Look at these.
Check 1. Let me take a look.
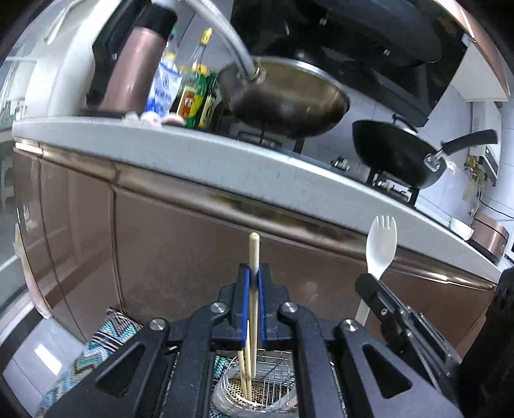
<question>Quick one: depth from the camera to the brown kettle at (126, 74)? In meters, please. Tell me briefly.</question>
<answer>It's about 0.213 m away.</answer>
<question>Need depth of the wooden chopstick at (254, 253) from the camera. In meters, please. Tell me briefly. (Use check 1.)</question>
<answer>That's 0.117 m.</answer>
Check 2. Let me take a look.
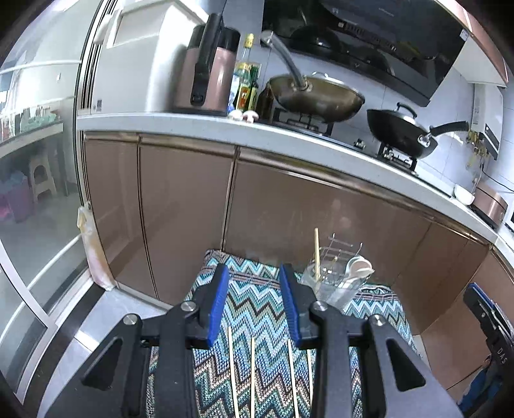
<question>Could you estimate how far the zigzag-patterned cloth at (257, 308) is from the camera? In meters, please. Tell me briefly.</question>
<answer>That's 0.397 m.</answer>
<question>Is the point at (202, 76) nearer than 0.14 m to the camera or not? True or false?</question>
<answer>False</answer>
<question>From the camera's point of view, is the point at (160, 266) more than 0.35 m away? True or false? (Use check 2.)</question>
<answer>True</answer>
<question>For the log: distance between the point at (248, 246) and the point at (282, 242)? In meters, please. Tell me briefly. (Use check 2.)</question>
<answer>About 0.091 m, straight-line.</answer>
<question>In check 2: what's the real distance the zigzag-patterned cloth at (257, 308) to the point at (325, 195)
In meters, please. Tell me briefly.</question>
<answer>Just about 0.287 m.</answer>
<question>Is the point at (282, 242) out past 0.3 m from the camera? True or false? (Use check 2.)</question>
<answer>True</answer>
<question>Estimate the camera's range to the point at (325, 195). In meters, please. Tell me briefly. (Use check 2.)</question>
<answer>0.409 m.</answer>
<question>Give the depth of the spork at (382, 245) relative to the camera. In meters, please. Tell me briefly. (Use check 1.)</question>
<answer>0.137 m or so.</answer>
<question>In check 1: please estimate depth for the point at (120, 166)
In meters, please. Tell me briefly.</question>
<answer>The depth is 0.190 m.</answer>
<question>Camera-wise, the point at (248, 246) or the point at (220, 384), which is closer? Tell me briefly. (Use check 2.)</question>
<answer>Going with the point at (220, 384).</answer>
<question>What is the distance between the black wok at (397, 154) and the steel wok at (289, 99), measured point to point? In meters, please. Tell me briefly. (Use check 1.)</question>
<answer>roughly 0.285 m</answer>
